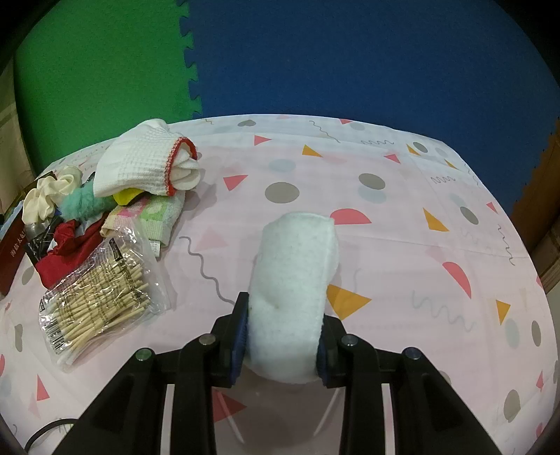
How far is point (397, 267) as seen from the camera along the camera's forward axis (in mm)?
139

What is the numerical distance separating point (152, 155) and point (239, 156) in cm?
12.6

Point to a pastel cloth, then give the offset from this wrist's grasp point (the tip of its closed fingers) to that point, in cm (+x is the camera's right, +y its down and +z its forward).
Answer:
[151, 214], offset (-9.8, -5.8, 1.7)

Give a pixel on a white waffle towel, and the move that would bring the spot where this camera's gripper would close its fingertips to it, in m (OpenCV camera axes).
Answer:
(144,161), offset (-0.102, -0.097, 0.005)

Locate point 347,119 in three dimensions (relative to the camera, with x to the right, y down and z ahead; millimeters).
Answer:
(135, -229, 343)

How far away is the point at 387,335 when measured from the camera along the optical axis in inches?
4.26

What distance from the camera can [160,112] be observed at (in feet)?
1.154

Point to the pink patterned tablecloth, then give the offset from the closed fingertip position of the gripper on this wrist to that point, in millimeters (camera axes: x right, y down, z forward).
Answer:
(403, 228), offset (111, -48, 37)

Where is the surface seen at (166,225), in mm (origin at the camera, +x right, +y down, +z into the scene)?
(-84, -12, 150)

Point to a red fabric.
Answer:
[67,245]

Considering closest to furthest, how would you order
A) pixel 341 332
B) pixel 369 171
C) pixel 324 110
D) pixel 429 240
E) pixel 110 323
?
pixel 341 332, pixel 110 323, pixel 429 240, pixel 369 171, pixel 324 110

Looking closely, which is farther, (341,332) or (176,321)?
(176,321)

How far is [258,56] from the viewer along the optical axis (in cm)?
27.3

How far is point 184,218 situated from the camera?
0.577 feet

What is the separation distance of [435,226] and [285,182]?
0.157m

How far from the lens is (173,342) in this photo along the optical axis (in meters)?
0.109

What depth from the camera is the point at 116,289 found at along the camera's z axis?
11.1 cm

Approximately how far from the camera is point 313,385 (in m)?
0.094

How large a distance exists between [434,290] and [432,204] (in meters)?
0.114

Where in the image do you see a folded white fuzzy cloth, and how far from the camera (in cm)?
(294,280), 9.0 cm

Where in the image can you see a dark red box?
(11, 252)

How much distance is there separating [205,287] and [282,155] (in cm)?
18.0

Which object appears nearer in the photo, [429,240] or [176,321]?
[176,321]
